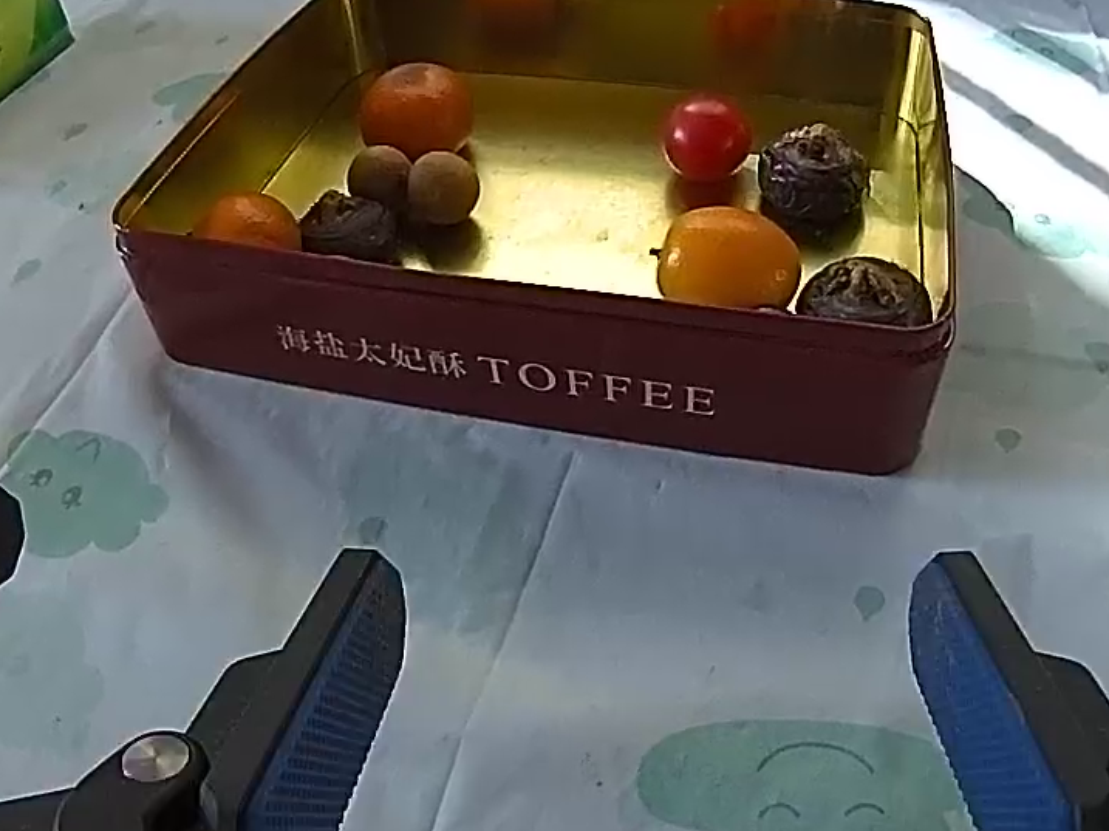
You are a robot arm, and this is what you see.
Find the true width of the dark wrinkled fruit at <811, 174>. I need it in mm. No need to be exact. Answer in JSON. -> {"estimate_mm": 36}
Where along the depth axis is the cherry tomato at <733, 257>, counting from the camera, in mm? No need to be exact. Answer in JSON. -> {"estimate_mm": 263}
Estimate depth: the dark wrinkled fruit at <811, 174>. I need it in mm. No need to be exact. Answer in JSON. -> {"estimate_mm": 305}
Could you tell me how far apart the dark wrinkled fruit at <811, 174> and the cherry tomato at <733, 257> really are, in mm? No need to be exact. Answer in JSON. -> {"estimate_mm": 59}
